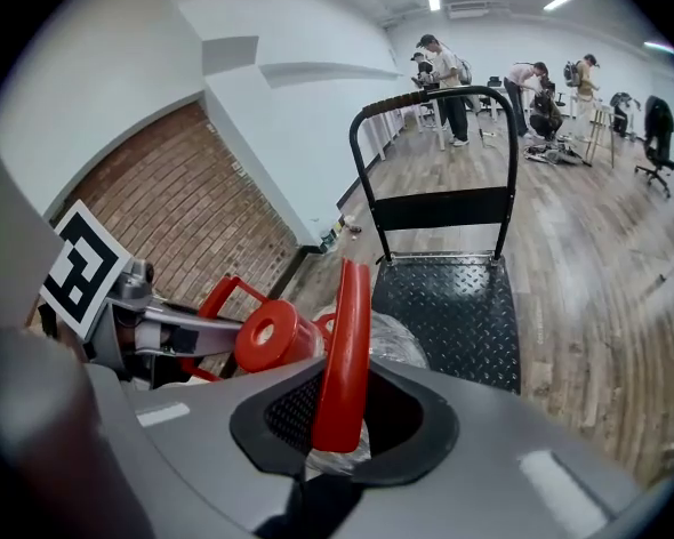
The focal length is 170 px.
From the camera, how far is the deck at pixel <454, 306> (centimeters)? about 56.3 centimeters
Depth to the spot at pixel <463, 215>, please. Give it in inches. about 19.1 inches
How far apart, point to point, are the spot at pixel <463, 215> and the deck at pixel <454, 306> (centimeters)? about 33.8 centimeters
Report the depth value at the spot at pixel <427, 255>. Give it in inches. about 29.5 inches
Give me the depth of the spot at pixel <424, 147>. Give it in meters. about 2.094 meters
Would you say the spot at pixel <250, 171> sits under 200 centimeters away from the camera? yes
